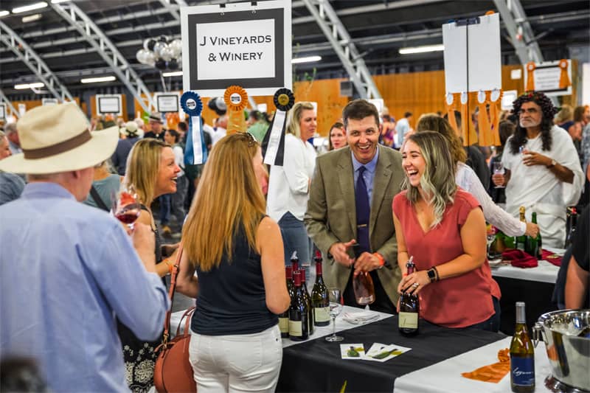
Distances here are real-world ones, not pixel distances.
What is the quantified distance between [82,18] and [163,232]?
961 cm

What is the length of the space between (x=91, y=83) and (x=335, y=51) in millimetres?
10765

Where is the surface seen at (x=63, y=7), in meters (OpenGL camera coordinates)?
(-5.94, 4.87, -15.86)

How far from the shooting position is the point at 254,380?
202cm

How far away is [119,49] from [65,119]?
677 inches

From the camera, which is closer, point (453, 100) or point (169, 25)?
point (453, 100)

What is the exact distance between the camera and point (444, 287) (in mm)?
2410

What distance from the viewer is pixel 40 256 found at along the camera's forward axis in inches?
52.4

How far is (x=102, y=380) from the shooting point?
140 cm

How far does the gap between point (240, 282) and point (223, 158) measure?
41cm

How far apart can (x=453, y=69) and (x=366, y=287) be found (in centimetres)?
200

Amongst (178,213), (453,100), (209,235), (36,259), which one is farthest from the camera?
(178,213)

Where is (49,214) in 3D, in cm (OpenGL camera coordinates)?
(-53, -4, -134)

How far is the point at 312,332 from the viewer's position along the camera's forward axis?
2.39m

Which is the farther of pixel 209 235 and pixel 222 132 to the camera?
pixel 222 132

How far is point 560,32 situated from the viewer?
13078 millimetres

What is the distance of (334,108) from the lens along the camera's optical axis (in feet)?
56.7

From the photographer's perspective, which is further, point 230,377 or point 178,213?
point 178,213

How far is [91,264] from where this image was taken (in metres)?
1.35

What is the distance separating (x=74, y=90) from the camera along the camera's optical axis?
23703mm

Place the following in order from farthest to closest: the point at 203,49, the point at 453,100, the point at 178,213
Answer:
the point at 178,213
the point at 453,100
the point at 203,49

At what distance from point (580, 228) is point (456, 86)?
7.32 feet

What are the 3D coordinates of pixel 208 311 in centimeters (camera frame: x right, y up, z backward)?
(-29, -38, -205)
